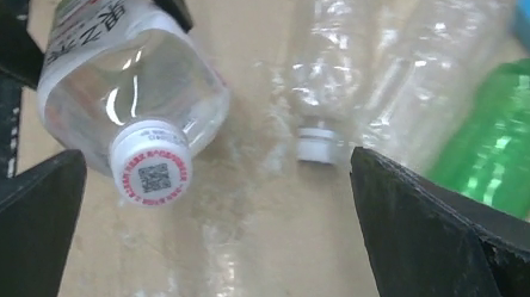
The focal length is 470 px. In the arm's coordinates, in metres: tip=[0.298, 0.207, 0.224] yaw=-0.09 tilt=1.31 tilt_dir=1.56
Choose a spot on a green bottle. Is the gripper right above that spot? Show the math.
Green bottle: pixel (527, 117)
Going straight down, the gripper lands at: (304, 243)
Error right in the picture ≈ 0.139 m
Error up in the picture ≈ 0.057 m
Picture right, in the arm's axes = (cos(yaw), sin(yaw)) = (cos(-0.09), sin(-0.09)) = (0.996, -0.090)
Picture up, in the arm's axes = (-sin(yaw), cos(yaw)) = (0.090, 0.996)
Move = error right * picture right + error up * picture up = 0.139 * (0.996, -0.090) + 0.057 * (0.090, 0.996) = (0.144, 0.044) m
Target = tip + move = (0.298, 0.207) + (0.144, 0.044) = (0.442, 0.251) m
Length of the move = sqrt(0.144^2 + 0.044^2) = 0.151 m
Lined up (within 0.02 m)? 0.151 >= 0.02, so no
